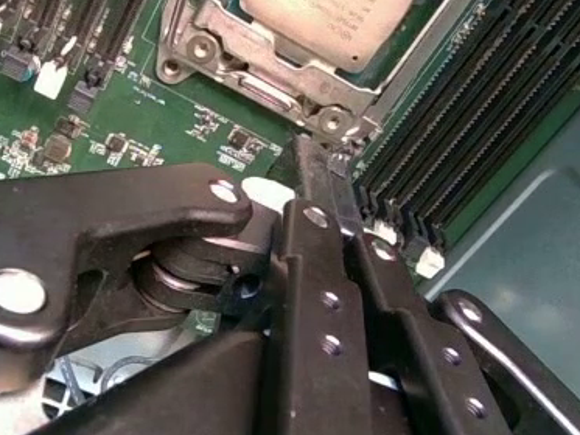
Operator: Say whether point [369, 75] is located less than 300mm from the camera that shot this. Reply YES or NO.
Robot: YES
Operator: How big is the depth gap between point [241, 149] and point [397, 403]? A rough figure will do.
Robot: 115mm
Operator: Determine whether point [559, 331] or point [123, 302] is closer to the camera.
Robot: point [123, 302]
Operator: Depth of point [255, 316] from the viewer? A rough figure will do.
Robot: 100mm
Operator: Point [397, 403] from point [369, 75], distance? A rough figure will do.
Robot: 122mm
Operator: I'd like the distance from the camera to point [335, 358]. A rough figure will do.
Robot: 81mm
